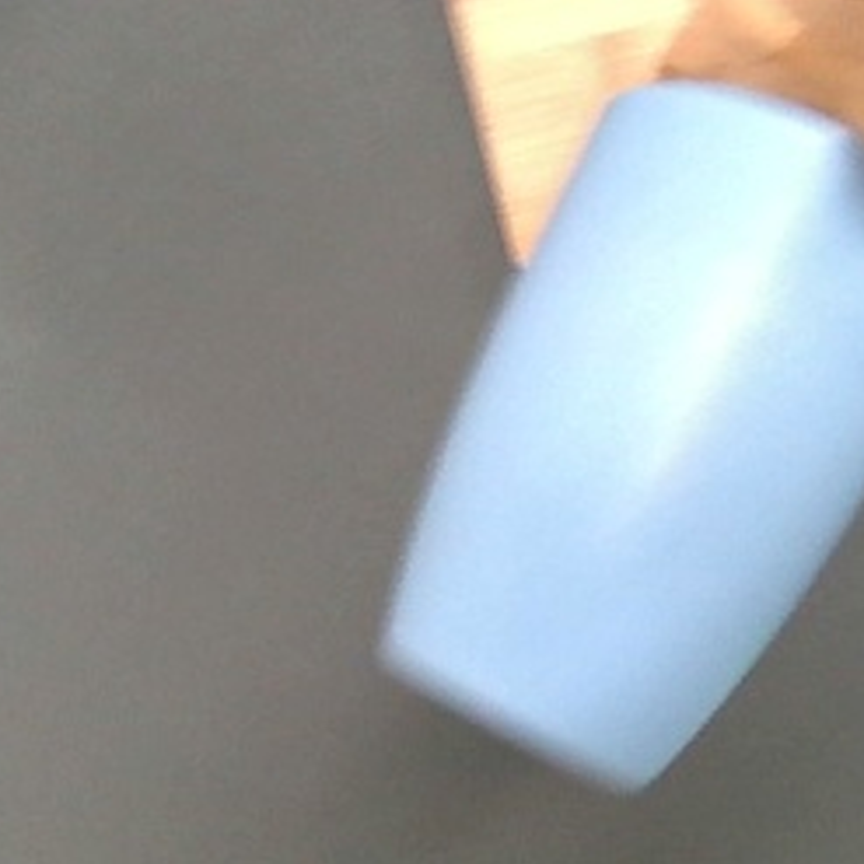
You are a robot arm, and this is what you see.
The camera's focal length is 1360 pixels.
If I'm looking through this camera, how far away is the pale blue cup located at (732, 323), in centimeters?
21.3 centimeters
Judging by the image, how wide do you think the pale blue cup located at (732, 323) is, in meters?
0.069 meters
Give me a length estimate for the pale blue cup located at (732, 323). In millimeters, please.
110 millimeters
